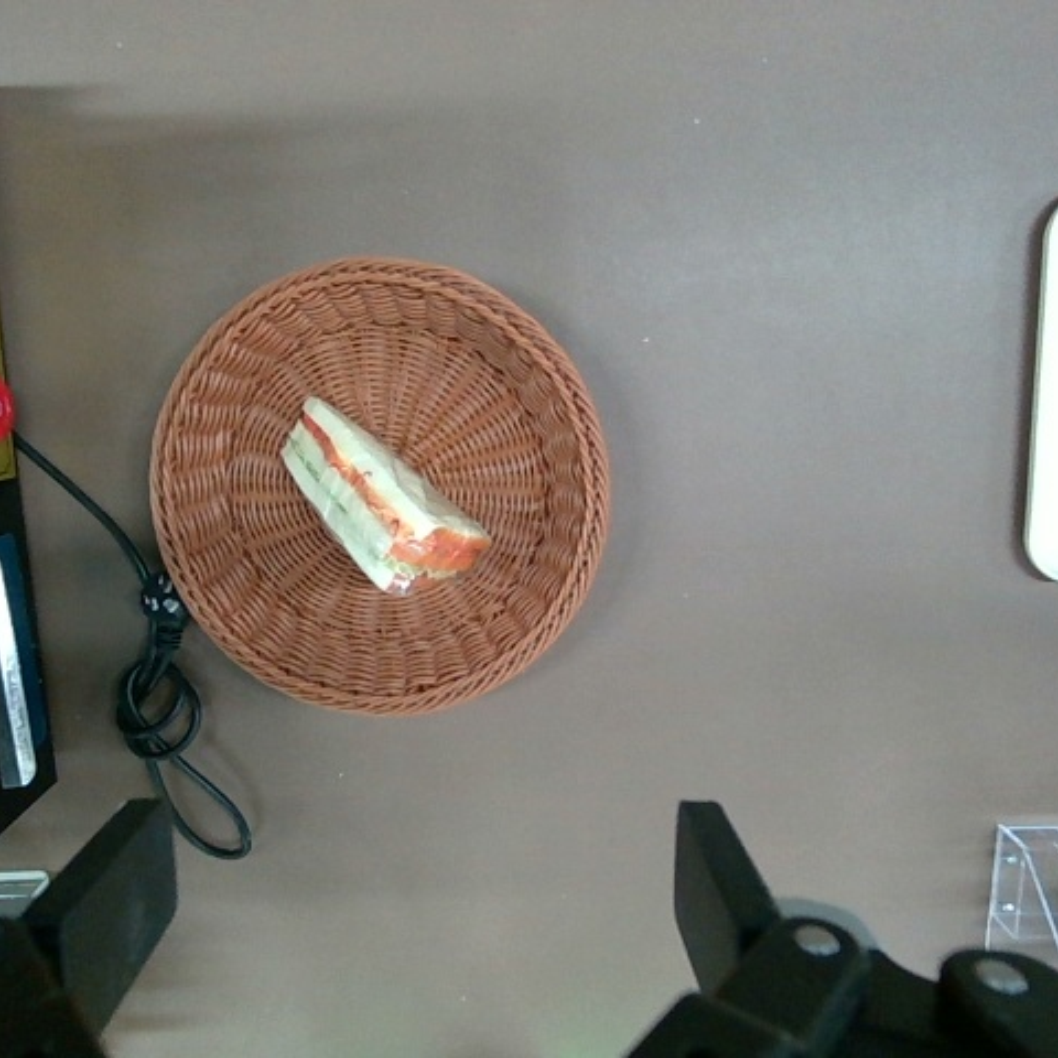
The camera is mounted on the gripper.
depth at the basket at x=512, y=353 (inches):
21.3
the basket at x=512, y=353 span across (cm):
29.2
